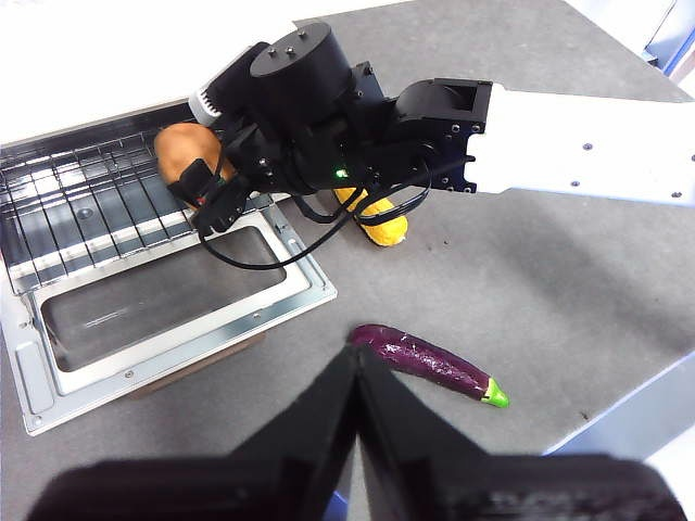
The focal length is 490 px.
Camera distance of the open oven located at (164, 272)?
approximately 21.5 in

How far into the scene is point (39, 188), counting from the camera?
approximately 21.5 in

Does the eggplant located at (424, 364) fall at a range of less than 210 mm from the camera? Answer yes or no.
no

